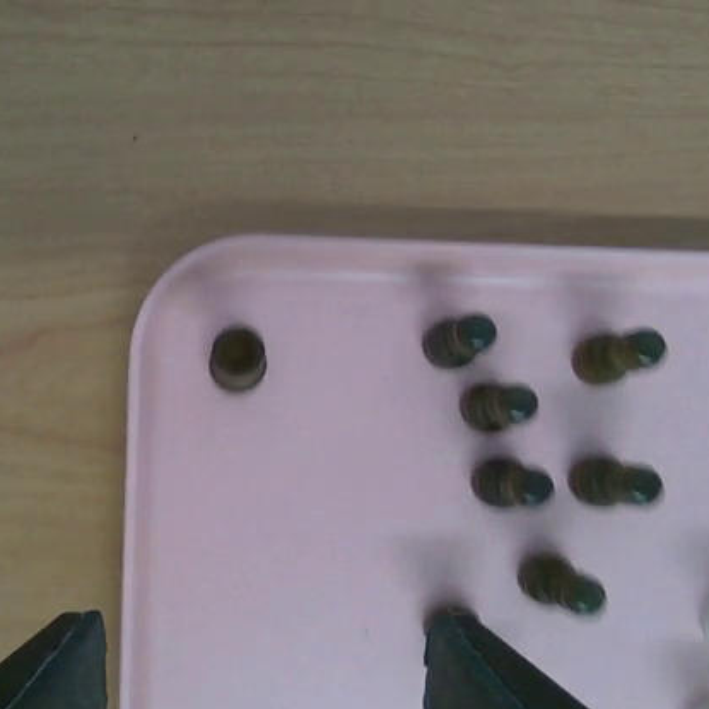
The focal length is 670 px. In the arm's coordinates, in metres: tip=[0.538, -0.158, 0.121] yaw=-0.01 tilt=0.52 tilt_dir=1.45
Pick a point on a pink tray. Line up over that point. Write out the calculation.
Pink tray: at (306, 516)
Where the gripper would land: (248, 561)
Gap right in the image: about 0.017 m
Gap up in the image: about 0.013 m
Image right, in the arm's axes = (cos(yaw), sin(yaw)) = (cos(-0.01), sin(-0.01)) = (1.000, -0.010)
Image up, in the arm's axes = (-sin(yaw), cos(yaw)) = (0.010, 1.000)
Move = gap right * image right + gap up * image up = 0.017 * (1.000, -0.010) + 0.013 * (0.010, 1.000) = (0.017, 0.013) m
New position = tip + move = (0.538, -0.158) + (0.017, 0.013) = (0.555, -0.145) m
Distance to move = sqrt(0.017^2 + 0.013^2) = 0.021 m
Lined up to begin with (within 0.02 m)? 0.021 >= 0.02, so no
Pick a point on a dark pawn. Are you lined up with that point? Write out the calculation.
Dark pawn: at (605, 357)
Where the gripper would land: (248, 561)
Gap right in the image: about 0.098 m
Gap up in the image: about 0.057 m
Image right, in the arm's axes = (cos(yaw), sin(yaw)) = (cos(-0.01), sin(-0.01)) = (1.000, -0.010)
Image up, in the arm's axes = (-sin(yaw), cos(yaw)) = (0.010, 1.000)
Move = gap right * image right + gap up * image up = 0.098 * (1.000, -0.010) + 0.057 * (0.010, 1.000) = (0.099, 0.056) m
New position = tip + move = (0.538, -0.158) + (0.099, 0.056) = (0.637, -0.102) m
Distance to move = sqrt(0.099^2 + 0.056^2) = 0.114 m
Lined up (within 0.02 m)? 0.114 >= 0.02, so no
